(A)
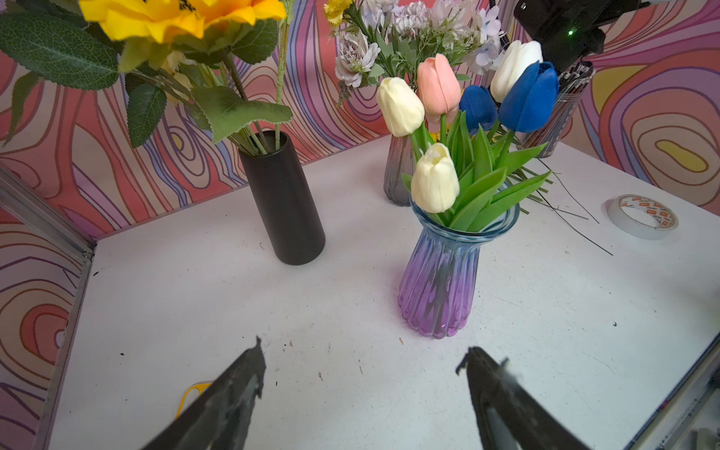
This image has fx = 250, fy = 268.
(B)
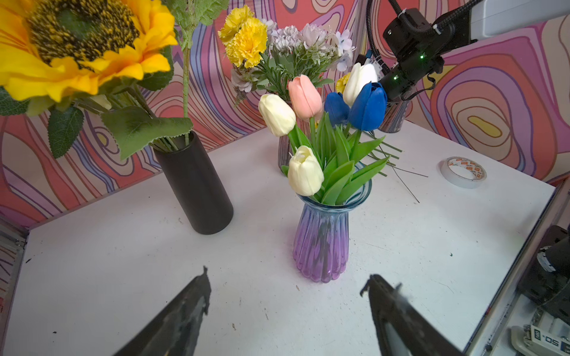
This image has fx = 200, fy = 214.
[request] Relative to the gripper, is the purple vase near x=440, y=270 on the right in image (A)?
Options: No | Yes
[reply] Yes
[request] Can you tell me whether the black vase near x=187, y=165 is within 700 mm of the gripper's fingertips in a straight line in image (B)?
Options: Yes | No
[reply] Yes
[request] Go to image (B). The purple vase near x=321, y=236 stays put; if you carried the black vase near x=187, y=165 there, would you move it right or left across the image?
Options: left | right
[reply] right
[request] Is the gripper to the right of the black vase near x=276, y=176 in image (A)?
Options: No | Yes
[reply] Yes
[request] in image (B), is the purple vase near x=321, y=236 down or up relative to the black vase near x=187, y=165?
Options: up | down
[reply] down
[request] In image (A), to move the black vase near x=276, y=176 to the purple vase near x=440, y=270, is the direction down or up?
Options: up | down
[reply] down
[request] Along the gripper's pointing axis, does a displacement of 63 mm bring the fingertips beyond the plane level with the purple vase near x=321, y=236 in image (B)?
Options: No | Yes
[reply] No
